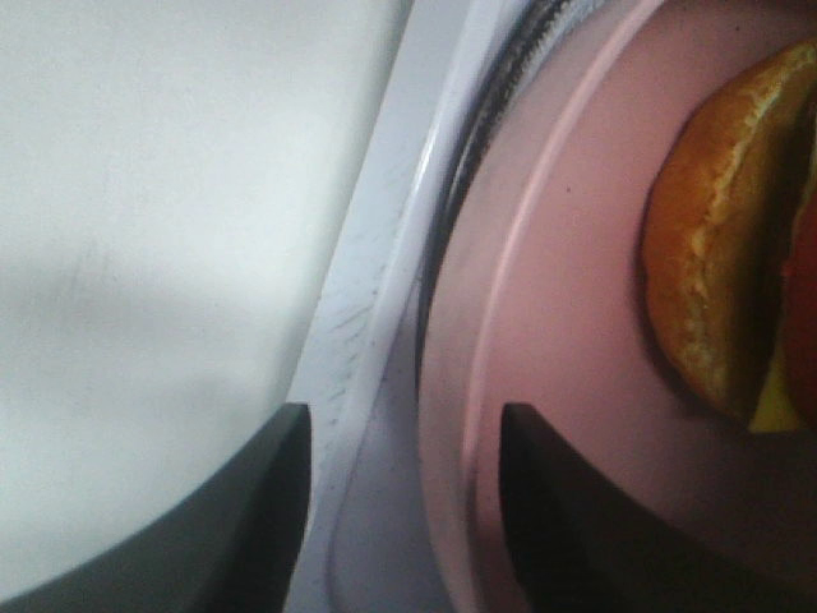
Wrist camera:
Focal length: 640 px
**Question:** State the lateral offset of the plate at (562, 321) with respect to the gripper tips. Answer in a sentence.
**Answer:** The TCP must translate sideways to align with the plate at (562, 321), by 41 millimeters right.

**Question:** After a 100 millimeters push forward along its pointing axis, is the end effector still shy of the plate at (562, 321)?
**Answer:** No

